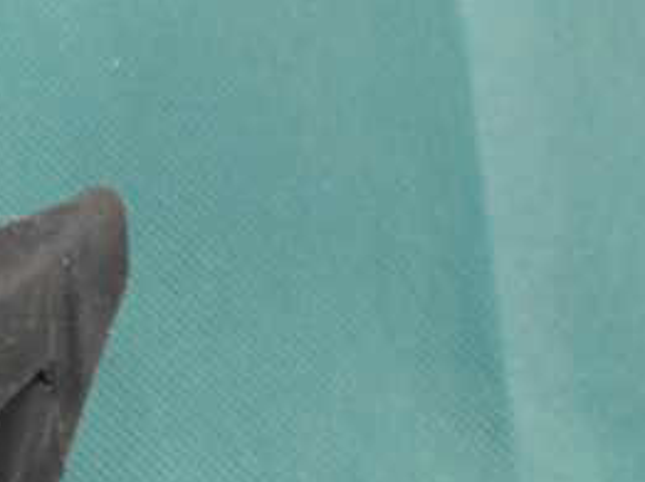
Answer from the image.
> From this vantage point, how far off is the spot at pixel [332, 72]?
approximately 25.7 centimetres
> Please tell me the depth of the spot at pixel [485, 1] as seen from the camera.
approximately 26.1 centimetres
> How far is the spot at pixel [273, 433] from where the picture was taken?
approximately 24.7 centimetres
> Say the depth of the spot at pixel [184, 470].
approximately 24.5 centimetres
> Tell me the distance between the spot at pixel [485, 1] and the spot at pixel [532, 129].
approximately 2.3 centimetres
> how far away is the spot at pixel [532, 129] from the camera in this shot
approximately 25.8 centimetres
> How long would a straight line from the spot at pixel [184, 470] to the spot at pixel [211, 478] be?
approximately 0.4 centimetres
